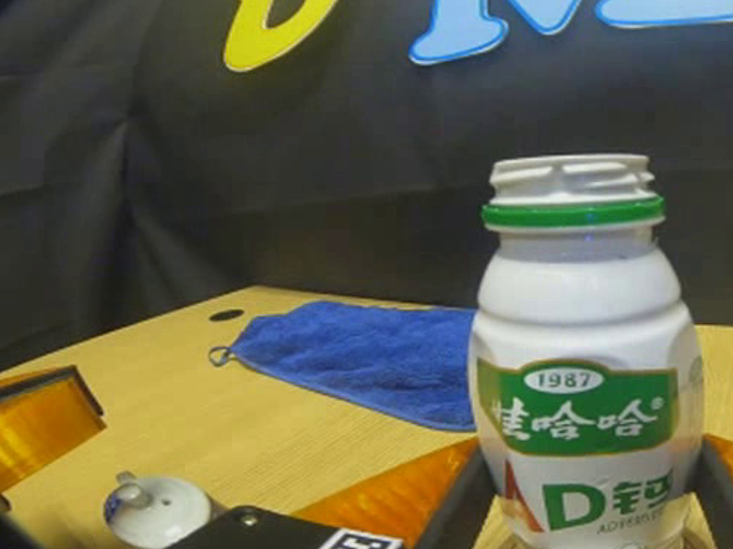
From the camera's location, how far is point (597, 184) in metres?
0.084

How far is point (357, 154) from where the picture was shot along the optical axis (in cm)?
56.3

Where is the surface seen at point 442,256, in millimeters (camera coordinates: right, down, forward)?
(90, -24, 518)

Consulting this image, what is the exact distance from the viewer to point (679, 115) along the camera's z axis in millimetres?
286

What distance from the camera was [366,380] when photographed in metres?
0.339

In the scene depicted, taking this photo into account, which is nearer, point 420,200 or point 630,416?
point 630,416

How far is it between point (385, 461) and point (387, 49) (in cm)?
49.3

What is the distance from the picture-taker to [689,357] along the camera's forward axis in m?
0.082

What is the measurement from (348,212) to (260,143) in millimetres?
261

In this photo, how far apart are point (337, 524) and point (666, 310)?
0.322 ft

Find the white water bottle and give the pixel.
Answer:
(583, 323)

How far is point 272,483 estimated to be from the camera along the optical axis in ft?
0.818

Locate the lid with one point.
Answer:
(157, 510)

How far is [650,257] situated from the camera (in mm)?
85

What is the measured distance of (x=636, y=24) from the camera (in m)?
0.280

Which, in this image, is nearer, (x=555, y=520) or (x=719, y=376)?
(x=555, y=520)

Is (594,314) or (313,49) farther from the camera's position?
(313,49)

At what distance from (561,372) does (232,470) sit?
0.268 meters

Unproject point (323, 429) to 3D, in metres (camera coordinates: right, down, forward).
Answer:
(-0.040, 0.122, 0.305)
